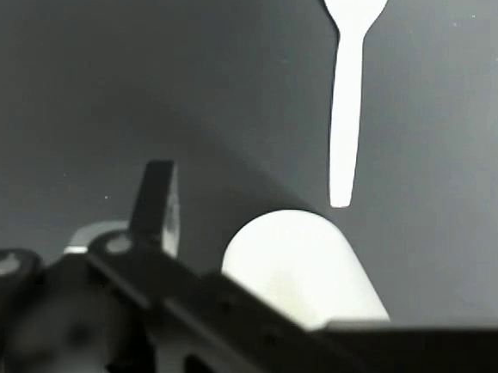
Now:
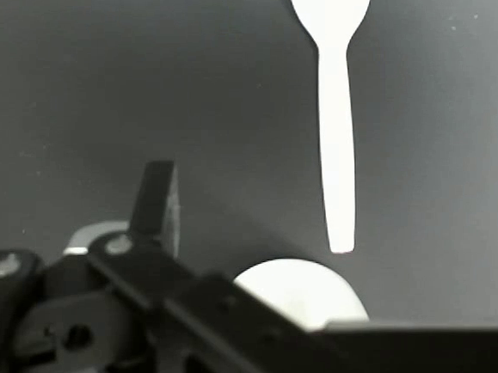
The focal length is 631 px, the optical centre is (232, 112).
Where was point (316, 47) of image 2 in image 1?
[338, 34]
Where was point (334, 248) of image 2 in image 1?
[333, 203]
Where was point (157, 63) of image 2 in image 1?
[197, 36]
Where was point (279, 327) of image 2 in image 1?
on the gripper
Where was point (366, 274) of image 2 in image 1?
[361, 226]
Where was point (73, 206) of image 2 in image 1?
[110, 157]
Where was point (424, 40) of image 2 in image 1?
[430, 34]
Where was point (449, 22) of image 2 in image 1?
[453, 20]
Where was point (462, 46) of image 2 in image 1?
[461, 41]
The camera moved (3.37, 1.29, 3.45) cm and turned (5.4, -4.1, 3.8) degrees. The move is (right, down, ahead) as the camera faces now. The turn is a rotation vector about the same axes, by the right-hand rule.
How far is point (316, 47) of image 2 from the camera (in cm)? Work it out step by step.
Same point in image 1: (338, 34)
Lens distortion: small
With the camera's turn undone = (338, 34) rotated by (-5.4, 4.1, -3.8) degrees = (381, 85)
Shift in x = 381 - 316 = 65 px
Pixels from centre = 381 - 232 = 149 px
Depth = (focal length · move right - pixels from centre · move ahead) / shift = (631 · 3.37 - 149 · 3.45) / 65 = (2126.47 - 514.05) / 65 = 1612.42 / 65 = 24.8 cm
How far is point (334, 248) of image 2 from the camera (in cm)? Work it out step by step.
Same point in image 1: (333, 203)
Lens distortion: small
With the camera's turn undone = (333, 203) rotated by (-5.4, 4.1, -3.8) degrees = (390, 258)
Shift in x = 390 - 334 = 56 px
Pixels from centre = 390 - 232 = 158 px
Depth = (focal length · move right - pixels from centre · move ahead) / shift = (631 · 3.37 - 158 · 3.45) / 56 = (2126.47 - 545.1) / 56 = 1581.37 / 56 = 28.2 cm
